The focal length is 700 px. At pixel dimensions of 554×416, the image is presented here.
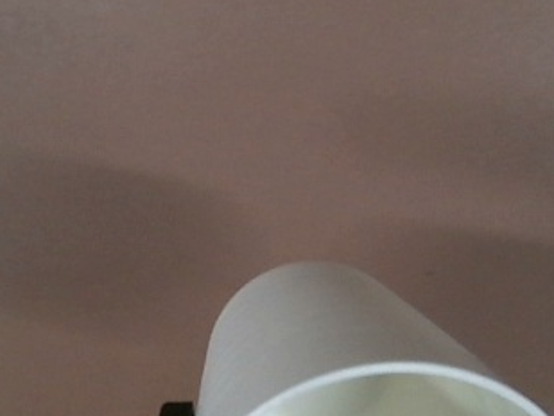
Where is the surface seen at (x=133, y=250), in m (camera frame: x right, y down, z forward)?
(-0.067, 0.020, 0.321)

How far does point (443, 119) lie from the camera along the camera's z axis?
297 mm

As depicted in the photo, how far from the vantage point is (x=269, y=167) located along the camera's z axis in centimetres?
30.7

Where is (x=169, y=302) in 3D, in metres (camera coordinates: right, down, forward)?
(-0.051, 0.044, 0.326)

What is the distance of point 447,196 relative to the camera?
30.5 centimetres

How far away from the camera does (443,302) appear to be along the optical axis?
31.6 centimetres

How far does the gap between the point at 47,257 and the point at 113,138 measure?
67 mm

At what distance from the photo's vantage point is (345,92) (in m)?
0.297

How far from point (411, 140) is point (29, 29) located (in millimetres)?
173

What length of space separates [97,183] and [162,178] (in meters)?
0.030

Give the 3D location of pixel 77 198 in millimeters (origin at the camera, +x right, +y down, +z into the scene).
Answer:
(-92, -5, 317)

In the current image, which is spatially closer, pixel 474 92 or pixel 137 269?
pixel 474 92

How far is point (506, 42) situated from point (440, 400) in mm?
158

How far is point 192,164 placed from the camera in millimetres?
309

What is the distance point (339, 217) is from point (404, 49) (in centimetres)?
7.7

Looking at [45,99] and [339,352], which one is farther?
[45,99]

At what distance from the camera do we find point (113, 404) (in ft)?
1.118

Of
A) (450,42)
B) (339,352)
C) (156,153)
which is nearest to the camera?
(339,352)

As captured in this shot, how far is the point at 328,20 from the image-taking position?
0.954 ft

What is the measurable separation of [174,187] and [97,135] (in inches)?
1.65

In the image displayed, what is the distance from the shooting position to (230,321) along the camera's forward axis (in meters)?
0.190

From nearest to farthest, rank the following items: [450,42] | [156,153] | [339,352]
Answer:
[339,352]
[450,42]
[156,153]

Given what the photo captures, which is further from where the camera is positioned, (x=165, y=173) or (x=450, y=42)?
(x=165, y=173)
